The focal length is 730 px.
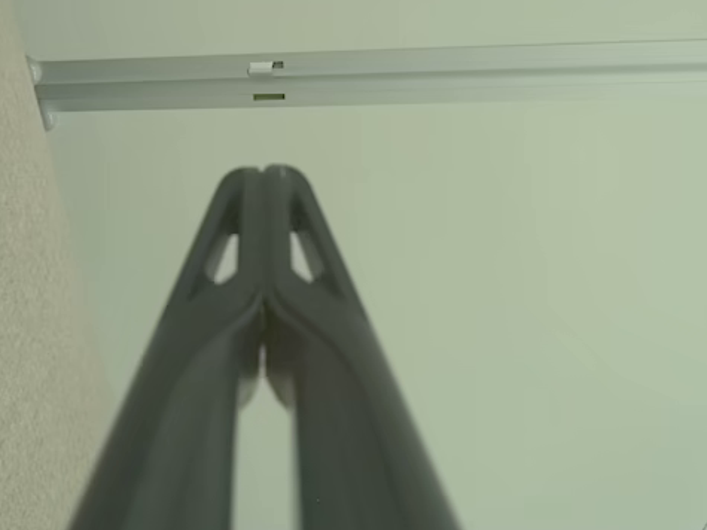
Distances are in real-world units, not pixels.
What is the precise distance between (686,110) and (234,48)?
46.3 centimetres

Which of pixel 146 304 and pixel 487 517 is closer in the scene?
pixel 146 304

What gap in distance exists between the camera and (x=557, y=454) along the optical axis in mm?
1176

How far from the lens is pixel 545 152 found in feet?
2.651

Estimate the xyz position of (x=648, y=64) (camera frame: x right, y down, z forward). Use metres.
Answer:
(0.278, -0.191, 0.716)

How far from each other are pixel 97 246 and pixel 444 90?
0.452 m

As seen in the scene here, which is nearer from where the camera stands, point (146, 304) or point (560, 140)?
point (560, 140)

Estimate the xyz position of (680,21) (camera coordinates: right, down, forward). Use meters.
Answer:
(0.302, -0.225, 0.694)

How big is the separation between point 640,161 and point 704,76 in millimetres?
121

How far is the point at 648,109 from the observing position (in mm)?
778

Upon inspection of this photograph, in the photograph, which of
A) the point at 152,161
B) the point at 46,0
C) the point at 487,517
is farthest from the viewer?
the point at 487,517

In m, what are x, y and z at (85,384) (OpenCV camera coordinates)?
(-0.163, 0.074, 0.444)

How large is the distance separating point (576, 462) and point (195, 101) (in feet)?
2.646

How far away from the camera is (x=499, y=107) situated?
30.28 inches

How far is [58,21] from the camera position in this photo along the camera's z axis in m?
0.659

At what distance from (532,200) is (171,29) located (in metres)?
0.439

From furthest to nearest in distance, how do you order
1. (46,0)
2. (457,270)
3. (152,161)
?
(457,270) > (152,161) > (46,0)

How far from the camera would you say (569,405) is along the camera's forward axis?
43.26 inches

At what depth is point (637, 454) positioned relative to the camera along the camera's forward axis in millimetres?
1184

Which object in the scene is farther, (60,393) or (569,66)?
(569,66)

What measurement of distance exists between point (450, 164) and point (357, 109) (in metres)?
0.123

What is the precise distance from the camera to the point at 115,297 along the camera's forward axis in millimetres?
926

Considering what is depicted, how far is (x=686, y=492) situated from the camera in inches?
49.61
